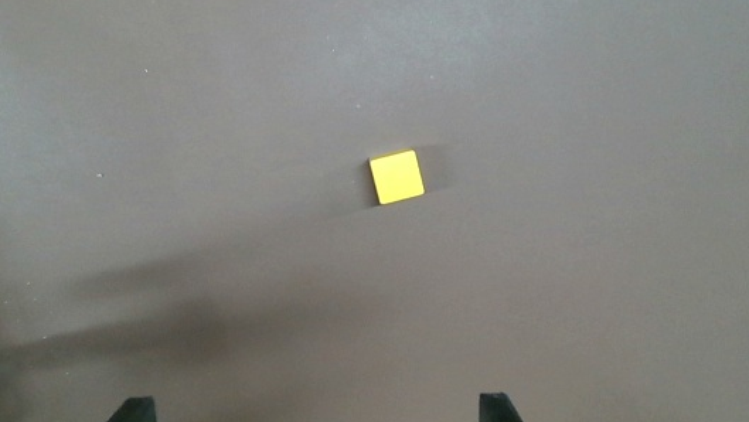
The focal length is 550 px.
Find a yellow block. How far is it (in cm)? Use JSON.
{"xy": [397, 170], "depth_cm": 60.5}
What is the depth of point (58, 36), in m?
0.62
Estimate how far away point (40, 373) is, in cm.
68.9
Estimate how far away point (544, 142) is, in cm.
64.0
